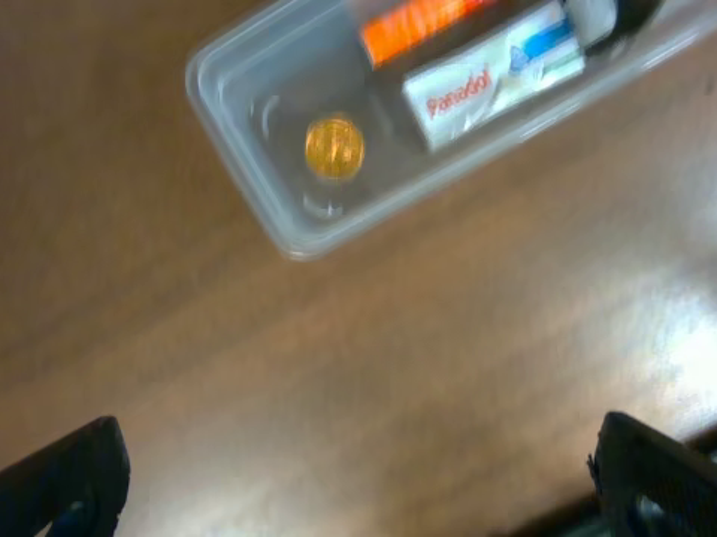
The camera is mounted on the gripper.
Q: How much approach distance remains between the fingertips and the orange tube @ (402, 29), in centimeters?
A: I'd say 30.8 centimeters.
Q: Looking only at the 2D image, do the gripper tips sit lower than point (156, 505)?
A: No.
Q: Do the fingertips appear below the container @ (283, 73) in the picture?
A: Yes.
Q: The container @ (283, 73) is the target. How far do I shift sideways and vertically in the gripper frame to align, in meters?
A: You'd move 0.060 meters left and 0.046 meters up.
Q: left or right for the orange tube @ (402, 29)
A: Right, I think.
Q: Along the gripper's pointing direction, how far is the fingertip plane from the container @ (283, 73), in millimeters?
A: 307 millimeters.
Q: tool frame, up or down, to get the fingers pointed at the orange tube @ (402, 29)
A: Move up.
